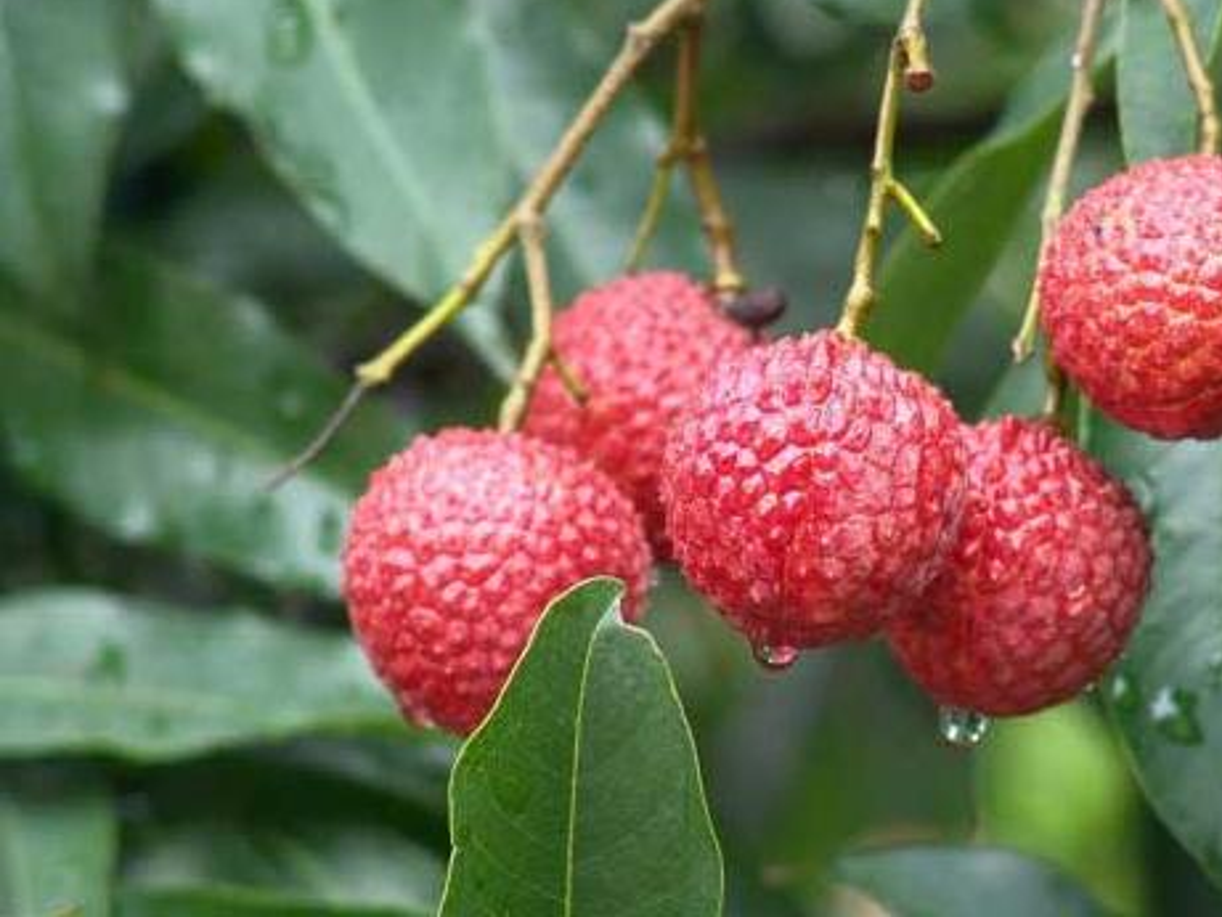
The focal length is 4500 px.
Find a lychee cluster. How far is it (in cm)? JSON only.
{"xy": [854, 459], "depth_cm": 47.7}
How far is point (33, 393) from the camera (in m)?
0.672
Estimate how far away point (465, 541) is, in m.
0.506
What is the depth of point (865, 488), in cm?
47.6
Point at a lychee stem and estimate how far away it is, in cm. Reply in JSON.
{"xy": [573, 141], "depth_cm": 53.6}
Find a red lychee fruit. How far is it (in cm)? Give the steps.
Position in the image: (812, 491)
Edges: (754, 645), (868, 348)
Apparent span = sqrt((868 - 754)^2 + (645 - 348)^2) = 318 px
Actual span: about 3.4 cm
Depth = focal length * actual span / apparent span = 4500 * 3.4 / 318 = 48.1 cm
